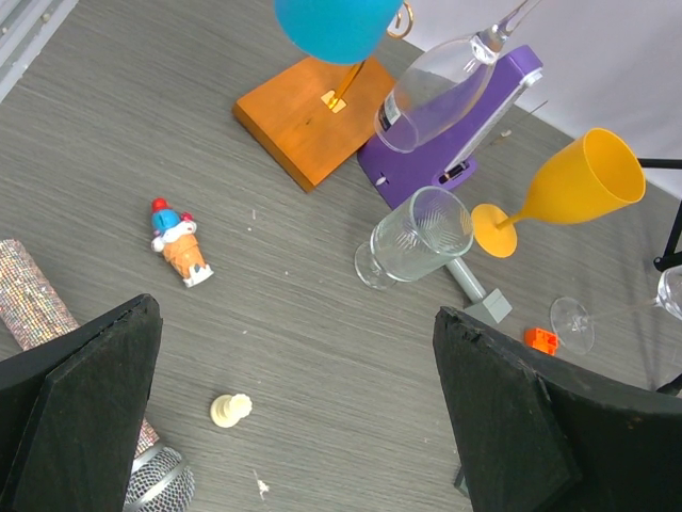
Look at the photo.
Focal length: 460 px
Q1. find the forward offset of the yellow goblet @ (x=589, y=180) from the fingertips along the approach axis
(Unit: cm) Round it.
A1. 25 centimetres

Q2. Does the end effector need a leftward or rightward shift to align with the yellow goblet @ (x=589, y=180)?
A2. right

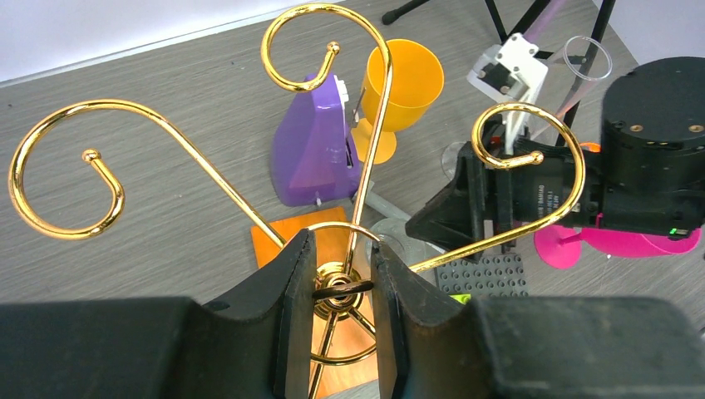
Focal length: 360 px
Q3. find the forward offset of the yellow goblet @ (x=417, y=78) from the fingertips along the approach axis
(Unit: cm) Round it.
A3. 28 centimetres

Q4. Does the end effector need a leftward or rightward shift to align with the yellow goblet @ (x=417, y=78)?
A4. right

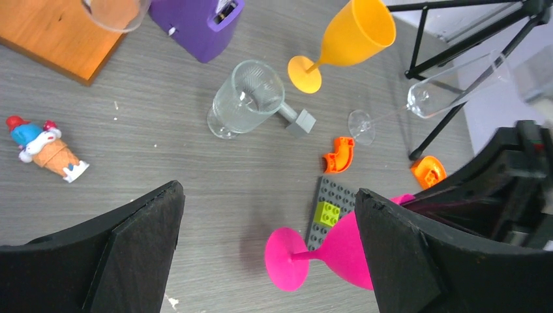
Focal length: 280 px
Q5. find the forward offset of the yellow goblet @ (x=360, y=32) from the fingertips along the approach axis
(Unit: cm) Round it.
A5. 28 centimetres

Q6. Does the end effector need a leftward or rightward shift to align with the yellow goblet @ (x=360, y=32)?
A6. right

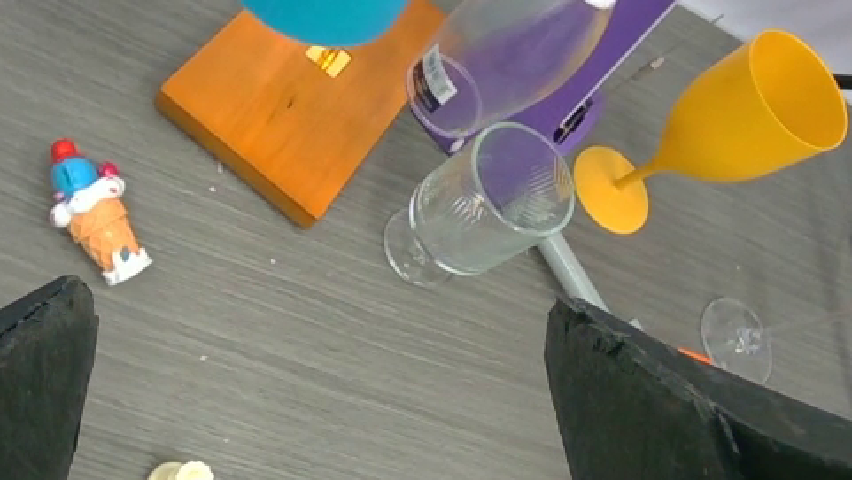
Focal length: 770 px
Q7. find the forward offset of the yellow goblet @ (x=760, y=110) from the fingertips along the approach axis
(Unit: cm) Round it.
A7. 25 centimetres

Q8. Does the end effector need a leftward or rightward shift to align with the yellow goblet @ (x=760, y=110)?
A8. right

